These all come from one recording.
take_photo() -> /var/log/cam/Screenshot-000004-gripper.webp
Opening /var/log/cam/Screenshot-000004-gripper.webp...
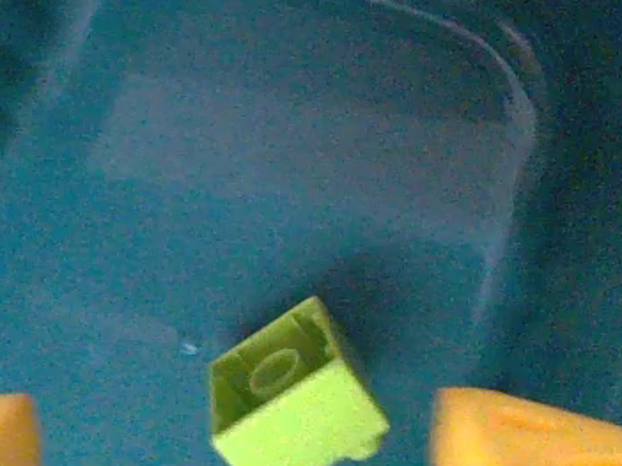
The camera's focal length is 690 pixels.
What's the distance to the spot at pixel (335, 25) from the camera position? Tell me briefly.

Close to 18.2 cm.

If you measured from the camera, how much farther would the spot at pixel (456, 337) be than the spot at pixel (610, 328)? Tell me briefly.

Close to 5.0 cm.

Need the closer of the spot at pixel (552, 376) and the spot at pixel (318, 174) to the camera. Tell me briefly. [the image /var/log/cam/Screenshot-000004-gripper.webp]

The closer one is the spot at pixel (552, 376).

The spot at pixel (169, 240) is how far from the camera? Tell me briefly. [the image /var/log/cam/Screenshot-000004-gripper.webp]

I'd estimate 18.3 cm.

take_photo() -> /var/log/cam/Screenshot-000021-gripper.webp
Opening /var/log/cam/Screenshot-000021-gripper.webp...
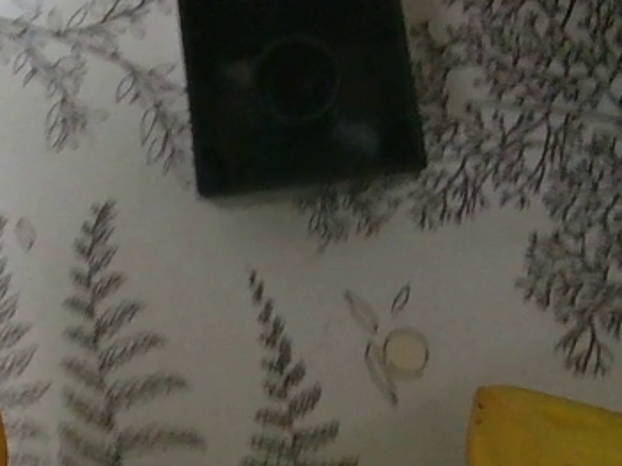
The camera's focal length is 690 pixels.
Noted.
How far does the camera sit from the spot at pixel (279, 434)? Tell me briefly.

Estimated at 11.6 cm.

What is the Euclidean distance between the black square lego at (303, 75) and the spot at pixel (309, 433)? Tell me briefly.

I'd say 5.8 cm.

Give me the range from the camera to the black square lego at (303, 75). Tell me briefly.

9.7 cm, roughly.

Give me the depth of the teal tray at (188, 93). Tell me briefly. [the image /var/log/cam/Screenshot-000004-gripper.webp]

I'd estimate 18.5 cm.

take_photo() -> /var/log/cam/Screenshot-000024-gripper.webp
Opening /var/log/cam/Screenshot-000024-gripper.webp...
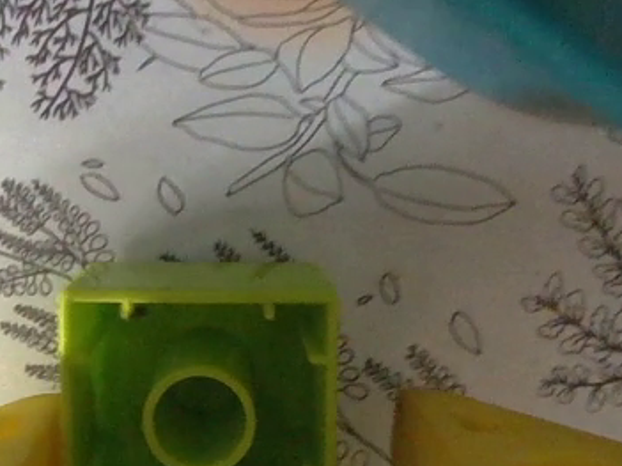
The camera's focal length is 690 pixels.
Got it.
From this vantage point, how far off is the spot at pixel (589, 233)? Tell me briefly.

Somewhere near 10.7 cm.

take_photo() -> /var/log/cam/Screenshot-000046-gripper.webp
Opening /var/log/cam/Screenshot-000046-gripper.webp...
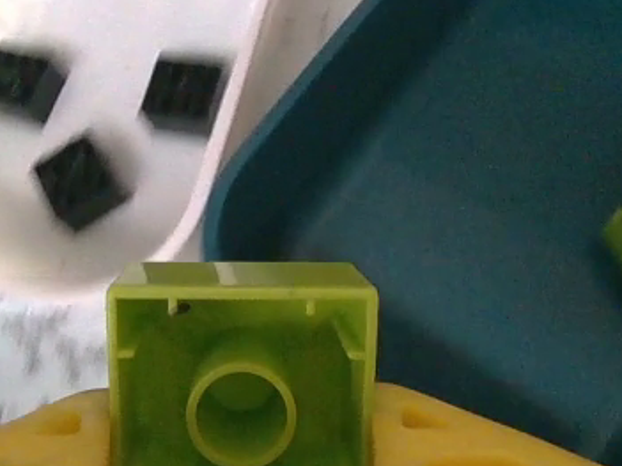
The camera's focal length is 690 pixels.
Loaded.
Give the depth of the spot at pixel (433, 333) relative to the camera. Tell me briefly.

Approximately 26.9 cm.

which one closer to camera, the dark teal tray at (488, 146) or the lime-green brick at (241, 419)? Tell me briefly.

It looks like the lime-green brick is nearer.

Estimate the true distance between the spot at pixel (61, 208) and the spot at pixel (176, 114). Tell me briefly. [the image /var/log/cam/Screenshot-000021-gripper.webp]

2.6 cm

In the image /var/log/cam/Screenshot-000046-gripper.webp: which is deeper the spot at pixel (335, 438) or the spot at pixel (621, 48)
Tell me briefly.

The spot at pixel (621, 48) lies farther out.

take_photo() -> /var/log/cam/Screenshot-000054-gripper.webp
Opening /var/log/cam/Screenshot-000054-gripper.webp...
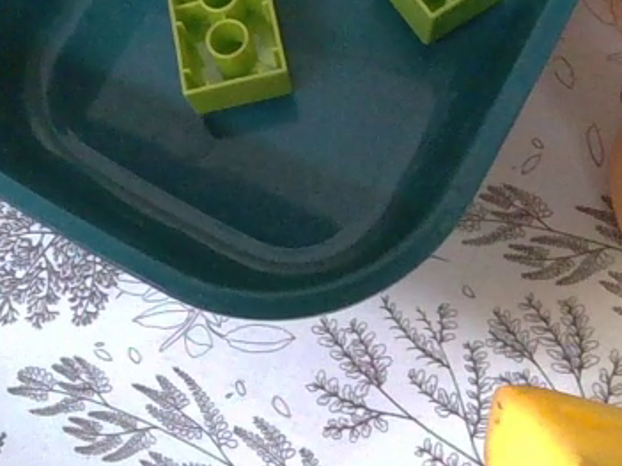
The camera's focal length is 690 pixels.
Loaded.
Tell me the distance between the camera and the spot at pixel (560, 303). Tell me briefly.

The camera is 21.0 cm from the spot at pixel (560, 303).

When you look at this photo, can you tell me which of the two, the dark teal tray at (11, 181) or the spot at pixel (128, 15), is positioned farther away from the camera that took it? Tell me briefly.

The spot at pixel (128, 15) lies farther out.

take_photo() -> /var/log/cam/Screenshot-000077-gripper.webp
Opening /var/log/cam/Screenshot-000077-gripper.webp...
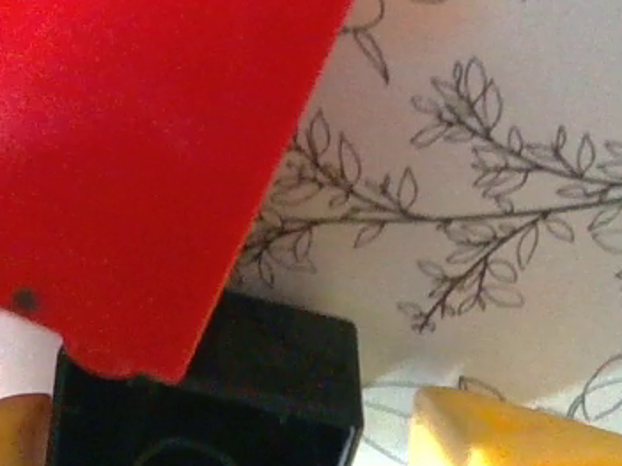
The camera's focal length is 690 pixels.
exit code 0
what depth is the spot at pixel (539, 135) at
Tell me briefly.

I'd estimate 8.3 cm.

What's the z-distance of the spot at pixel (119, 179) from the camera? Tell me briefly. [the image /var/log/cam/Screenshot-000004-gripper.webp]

Approximately 18.5 cm.

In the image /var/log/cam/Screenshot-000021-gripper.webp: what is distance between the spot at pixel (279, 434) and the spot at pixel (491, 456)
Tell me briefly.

Straight line: 3.6 cm.

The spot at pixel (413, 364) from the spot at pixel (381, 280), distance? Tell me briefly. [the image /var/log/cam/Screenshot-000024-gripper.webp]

Roughly 1.3 cm.

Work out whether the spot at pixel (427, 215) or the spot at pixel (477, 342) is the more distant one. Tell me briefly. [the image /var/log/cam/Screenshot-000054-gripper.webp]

That's the spot at pixel (477, 342).

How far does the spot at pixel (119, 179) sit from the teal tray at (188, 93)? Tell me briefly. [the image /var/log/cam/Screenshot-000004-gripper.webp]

Somewhere around 3.0 cm.

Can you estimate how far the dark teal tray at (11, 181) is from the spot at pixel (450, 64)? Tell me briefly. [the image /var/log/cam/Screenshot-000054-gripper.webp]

That's roughly 13.6 cm.

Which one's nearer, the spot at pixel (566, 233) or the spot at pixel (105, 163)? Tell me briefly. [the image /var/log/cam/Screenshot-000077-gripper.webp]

The spot at pixel (105, 163) sits closer.

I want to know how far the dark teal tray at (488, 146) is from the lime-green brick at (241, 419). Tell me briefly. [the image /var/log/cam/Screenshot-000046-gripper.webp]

It comes to 22.2 cm.

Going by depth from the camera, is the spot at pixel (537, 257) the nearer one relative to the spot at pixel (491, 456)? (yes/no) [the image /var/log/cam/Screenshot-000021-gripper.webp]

No

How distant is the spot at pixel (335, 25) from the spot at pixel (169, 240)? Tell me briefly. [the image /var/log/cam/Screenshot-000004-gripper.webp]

roughly 7.2 cm

